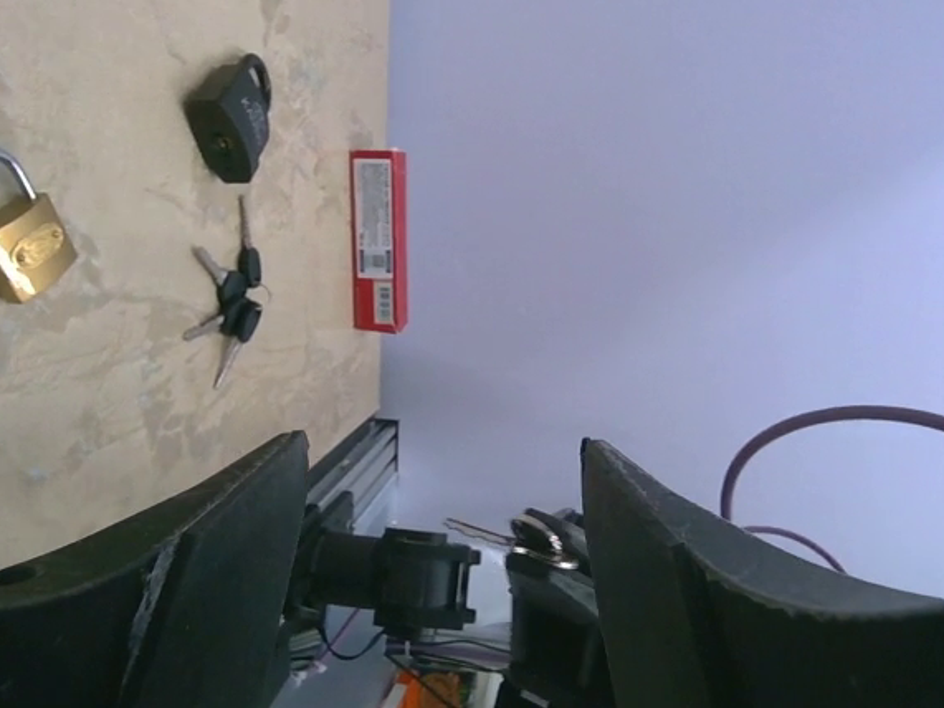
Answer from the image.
Suppose the robot is aiming for the key at <247, 255> but is positioned above the brass padlock at <23, 248> by mistake. To fix this, should it move left or right?
Answer:
right
Is it wrong to say that the key at <247, 255> sits left of the brass padlock at <23, 248> from the camera's point of view?
Answer:
yes
Reading the image from its top edge downward, does the black padlock at <228, 106> come before the brass padlock at <23, 248>?
Answer:
yes
Sharing only one half of the picture, right or left, which half would mostly show the black padlock at <228, 106>?
Answer:
left
If you slide a sheet of paper down over the printed photo from its top edge, which of the black padlock at <228, 106> or the brass padlock at <23, 248> gets hidden first?
Answer:
the black padlock
